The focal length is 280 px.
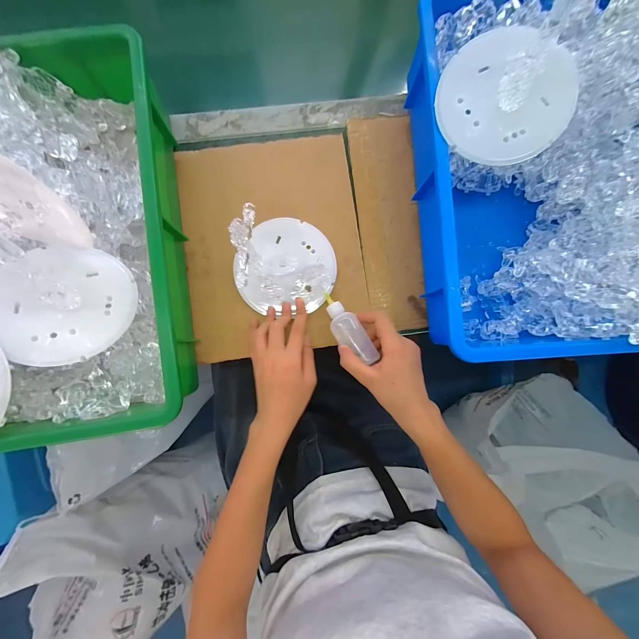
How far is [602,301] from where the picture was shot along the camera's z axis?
27.7 centimetres

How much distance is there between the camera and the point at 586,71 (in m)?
0.280

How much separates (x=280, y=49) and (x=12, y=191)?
1.575 m

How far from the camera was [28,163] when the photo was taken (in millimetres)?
286

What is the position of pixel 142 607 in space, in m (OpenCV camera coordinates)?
(-0.390, 0.634, 0.611)

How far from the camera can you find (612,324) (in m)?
0.281

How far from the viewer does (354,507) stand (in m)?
0.356

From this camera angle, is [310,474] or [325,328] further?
[310,474]

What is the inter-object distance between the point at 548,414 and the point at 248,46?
1.861 meters

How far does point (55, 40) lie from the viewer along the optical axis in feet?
0.961

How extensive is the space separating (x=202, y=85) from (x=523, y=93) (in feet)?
5.718

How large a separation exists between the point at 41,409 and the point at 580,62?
65.1 cm

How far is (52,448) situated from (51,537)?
0.584 feet

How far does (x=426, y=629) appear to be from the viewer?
20.3cm

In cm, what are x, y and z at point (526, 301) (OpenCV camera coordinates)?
(24.8, -2.1, 33.2)

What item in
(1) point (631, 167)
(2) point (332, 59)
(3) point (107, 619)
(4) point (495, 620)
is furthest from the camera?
(2) point (332, 59)

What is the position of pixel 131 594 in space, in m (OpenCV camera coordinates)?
(-0.408, 0.598, 0.602)

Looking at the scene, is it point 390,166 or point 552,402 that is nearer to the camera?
point 390,166

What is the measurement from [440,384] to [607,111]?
996mm

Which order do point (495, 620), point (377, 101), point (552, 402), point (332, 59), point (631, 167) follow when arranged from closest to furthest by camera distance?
point (495, 620), point (631, 167), point (377, 101), point (552, 402), point (332, 59)

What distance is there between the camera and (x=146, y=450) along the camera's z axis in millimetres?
646

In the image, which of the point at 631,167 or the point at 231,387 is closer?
the point at 631,167

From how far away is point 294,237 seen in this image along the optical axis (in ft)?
1.203
